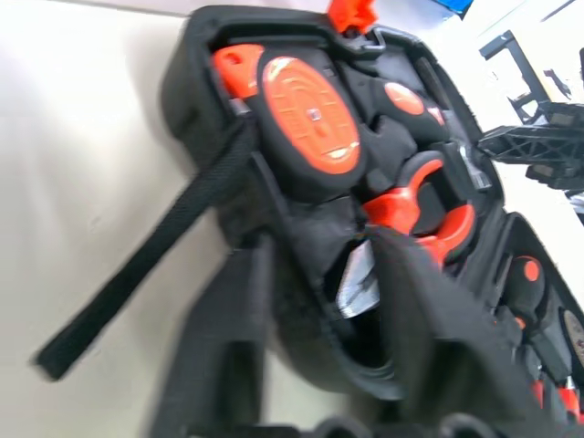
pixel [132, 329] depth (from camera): 9cm
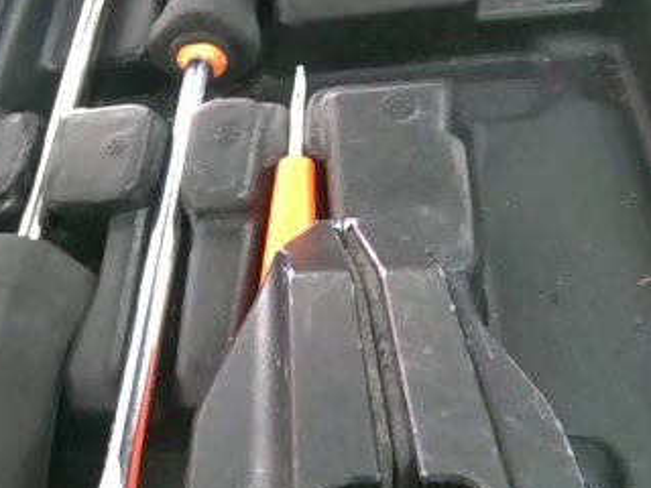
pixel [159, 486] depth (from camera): 10cm
